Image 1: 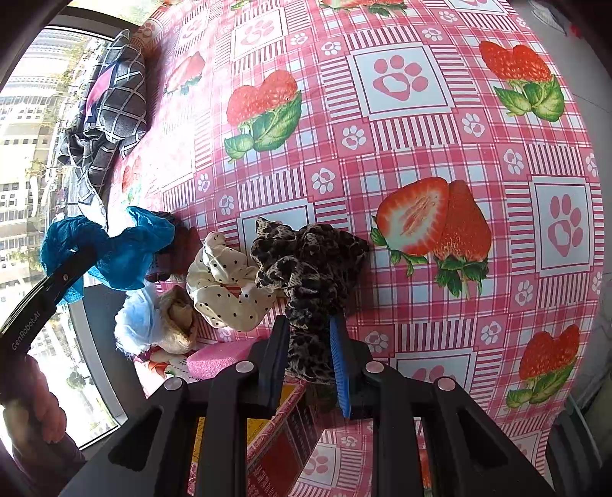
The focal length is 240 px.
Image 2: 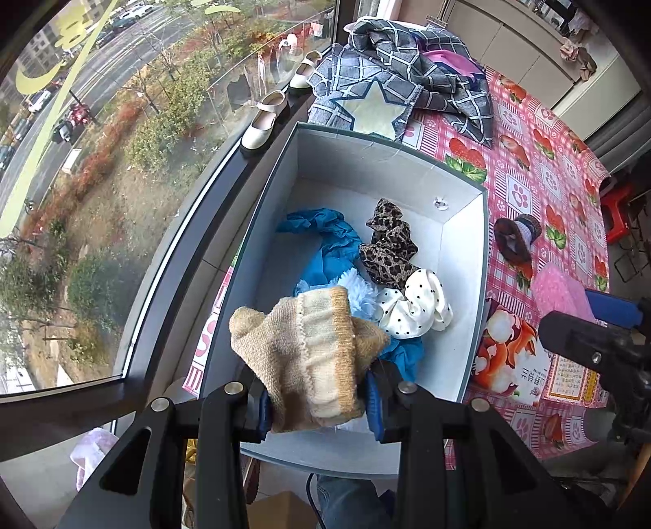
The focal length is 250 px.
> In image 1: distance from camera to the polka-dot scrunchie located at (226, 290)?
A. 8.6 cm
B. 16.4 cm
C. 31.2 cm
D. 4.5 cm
B.
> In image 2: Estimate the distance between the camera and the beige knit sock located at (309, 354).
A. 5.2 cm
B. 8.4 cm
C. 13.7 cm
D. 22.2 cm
B.
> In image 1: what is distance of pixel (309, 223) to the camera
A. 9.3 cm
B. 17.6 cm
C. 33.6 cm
B.
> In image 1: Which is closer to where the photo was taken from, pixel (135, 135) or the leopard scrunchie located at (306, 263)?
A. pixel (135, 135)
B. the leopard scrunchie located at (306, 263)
B.
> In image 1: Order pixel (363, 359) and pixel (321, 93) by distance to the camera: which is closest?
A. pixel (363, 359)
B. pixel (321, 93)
A.
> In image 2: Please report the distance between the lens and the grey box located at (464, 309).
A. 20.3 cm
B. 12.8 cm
A.
